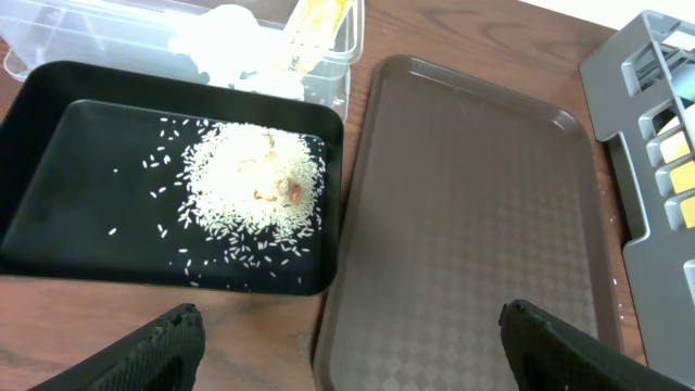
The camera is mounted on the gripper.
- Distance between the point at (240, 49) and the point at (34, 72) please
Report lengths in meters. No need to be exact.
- Approx. 0.17 m
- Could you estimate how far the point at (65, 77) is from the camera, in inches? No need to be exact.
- Approx. 12 in
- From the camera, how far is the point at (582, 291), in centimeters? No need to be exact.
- Approx. 38 cm
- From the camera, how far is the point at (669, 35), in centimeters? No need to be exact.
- Approx. 48 cm
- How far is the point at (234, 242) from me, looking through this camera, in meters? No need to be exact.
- Approx. 0.31 m
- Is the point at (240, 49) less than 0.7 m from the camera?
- Yes
